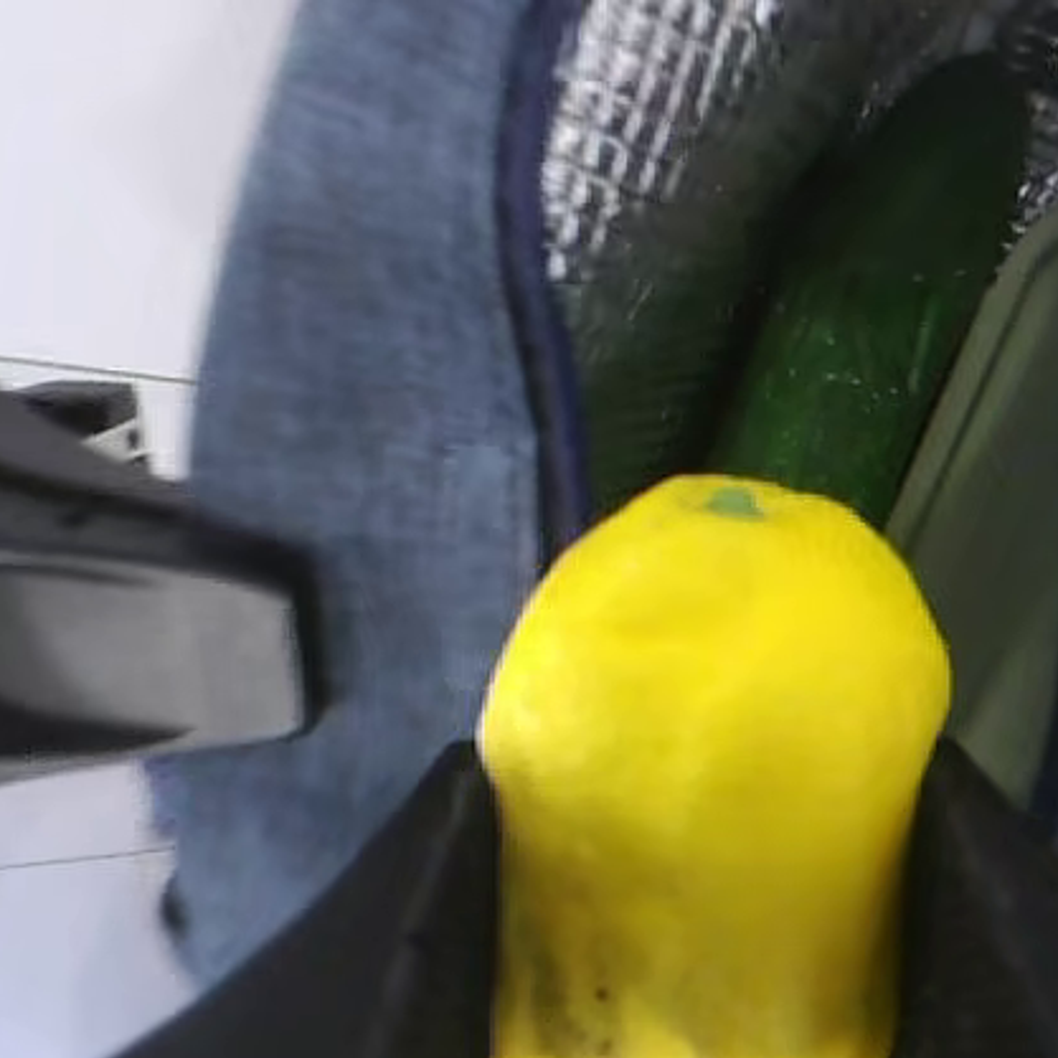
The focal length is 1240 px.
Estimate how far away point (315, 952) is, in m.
0.081
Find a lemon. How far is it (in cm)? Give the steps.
Location: (716, 704)
Edge pixels: (501, 802), (901, 868)
Size in the image = √((901 − 501)² + (868 − 802)²) = 405 px
True size ≈ 3.3 cm
Distance from the camera = focal length × true size ÷ size in the image = 1240 × 3.3 ÷ 405 = 10.1 cm
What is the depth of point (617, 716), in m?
0.095
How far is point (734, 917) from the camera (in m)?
0.097
